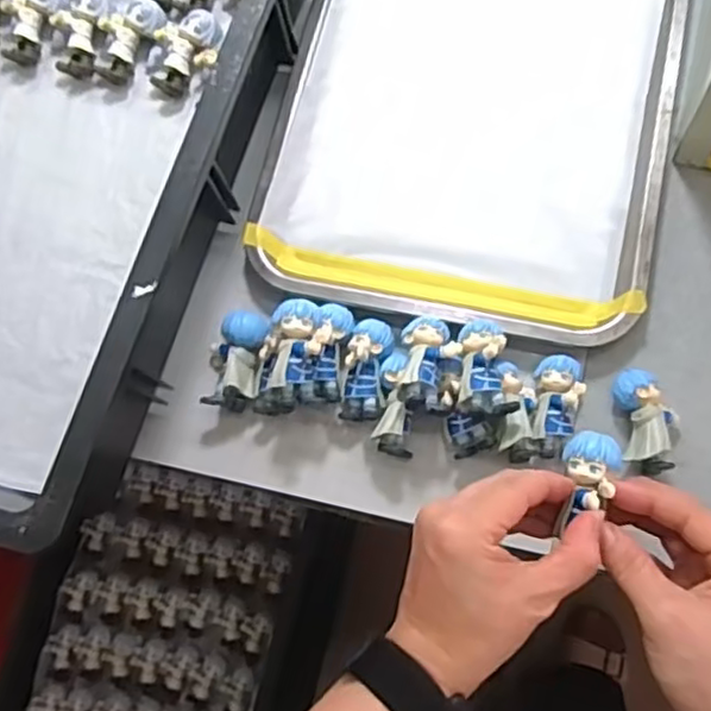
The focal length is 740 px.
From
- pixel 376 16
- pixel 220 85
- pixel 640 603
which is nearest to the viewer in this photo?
pixel 640 603

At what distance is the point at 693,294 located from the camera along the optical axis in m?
0.459

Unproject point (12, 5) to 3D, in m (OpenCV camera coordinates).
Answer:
(-0.242, -0.252, 0.563)

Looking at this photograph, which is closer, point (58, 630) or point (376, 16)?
point (376, 16)

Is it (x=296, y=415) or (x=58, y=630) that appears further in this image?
(x=58, y=630)

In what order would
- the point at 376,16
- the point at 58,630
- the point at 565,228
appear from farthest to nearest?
the point at 58,630
the point at 376,16
the point at 565,228

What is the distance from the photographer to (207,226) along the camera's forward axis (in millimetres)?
510

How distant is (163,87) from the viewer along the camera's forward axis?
544 mm

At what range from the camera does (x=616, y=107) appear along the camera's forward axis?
1.638ft

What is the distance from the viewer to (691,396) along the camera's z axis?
44.7cm

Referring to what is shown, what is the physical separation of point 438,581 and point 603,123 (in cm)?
34.7

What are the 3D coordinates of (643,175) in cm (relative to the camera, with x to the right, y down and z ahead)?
(19.2, -12.0, 47.0)

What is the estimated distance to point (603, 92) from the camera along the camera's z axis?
0.507 metres

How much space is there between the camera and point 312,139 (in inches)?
20.66

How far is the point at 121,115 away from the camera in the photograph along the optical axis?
55.3 cm

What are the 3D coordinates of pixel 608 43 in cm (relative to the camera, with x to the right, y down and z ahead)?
(18.4, -22.7, 51.5)

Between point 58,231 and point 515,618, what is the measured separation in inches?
15.69

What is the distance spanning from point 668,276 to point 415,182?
0.612 feet

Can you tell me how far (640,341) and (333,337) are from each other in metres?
0.197

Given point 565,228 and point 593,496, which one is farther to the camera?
point 565,228

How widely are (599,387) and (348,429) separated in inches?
6.38

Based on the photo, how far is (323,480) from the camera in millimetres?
472

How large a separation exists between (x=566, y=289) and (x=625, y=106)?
0.139 meters
